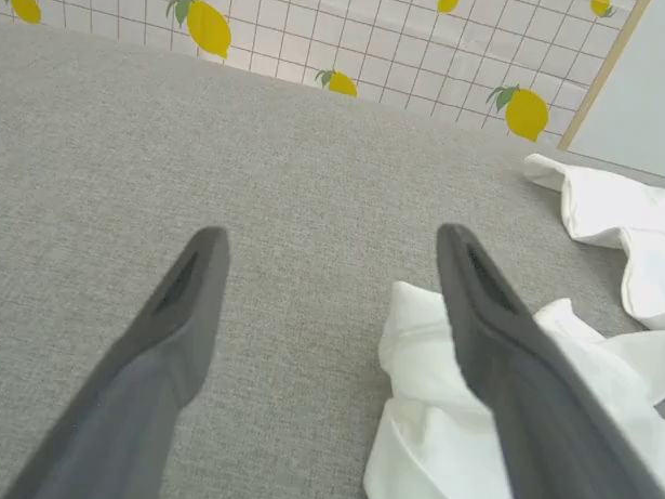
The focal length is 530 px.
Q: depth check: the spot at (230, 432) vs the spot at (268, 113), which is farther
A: spot at (268, 113)
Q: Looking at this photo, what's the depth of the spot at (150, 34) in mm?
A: 899
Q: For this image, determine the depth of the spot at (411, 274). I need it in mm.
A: 269
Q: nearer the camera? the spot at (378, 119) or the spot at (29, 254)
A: spot at (29, 254)
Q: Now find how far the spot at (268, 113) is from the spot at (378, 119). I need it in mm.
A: 88
